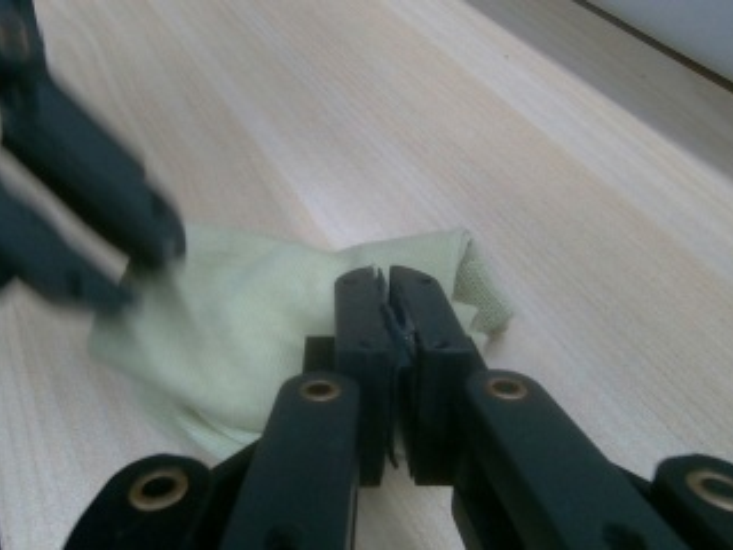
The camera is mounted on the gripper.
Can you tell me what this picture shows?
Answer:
Black robot grippers are positioned over a pale green folded cloth lying on a light wood-grain surface.
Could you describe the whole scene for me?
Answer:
A pale green piece of fabric lies bunched and folded on a light surface with a wood-grain pattern. A black gripper with brass-coloured rings at its joints reaches up from the bottom, and another blurred black gripper comes in from the left. A plain pale grey area shows in the top right corner.
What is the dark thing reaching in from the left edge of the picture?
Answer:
It looks like another black robot gripper, a bit blurred.
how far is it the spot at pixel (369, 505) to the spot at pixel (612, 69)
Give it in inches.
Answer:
~6.6 in
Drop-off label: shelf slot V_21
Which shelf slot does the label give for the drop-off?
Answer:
Slot V_21
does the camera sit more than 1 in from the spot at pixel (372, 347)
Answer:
Yes.
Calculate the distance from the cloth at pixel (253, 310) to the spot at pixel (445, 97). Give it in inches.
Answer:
Roughly 4.4 in in a straight line.
